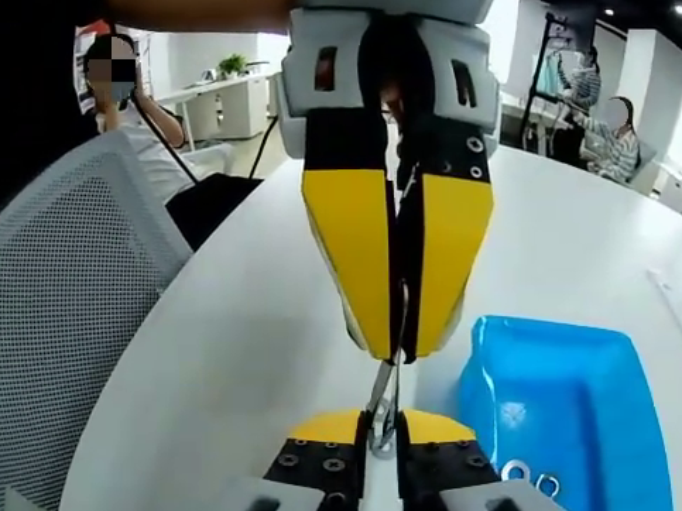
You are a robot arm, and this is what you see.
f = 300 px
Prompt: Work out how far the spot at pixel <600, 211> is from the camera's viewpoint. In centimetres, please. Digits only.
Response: 39

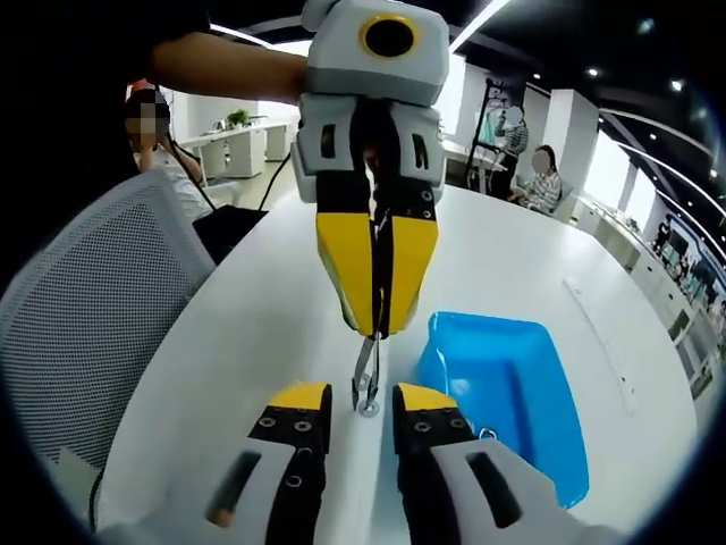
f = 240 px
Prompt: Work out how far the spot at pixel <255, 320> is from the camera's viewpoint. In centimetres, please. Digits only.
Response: 22

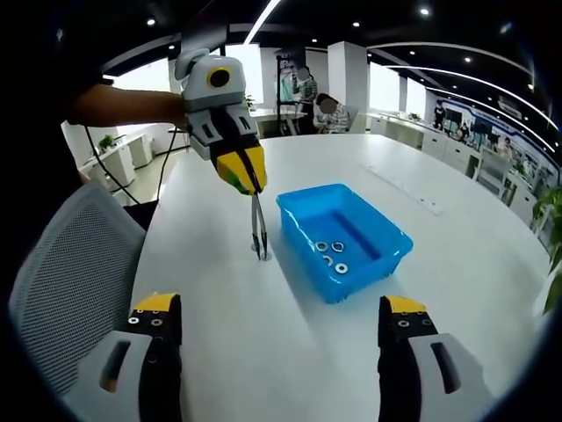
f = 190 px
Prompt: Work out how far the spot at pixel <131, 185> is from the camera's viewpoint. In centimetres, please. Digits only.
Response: 239

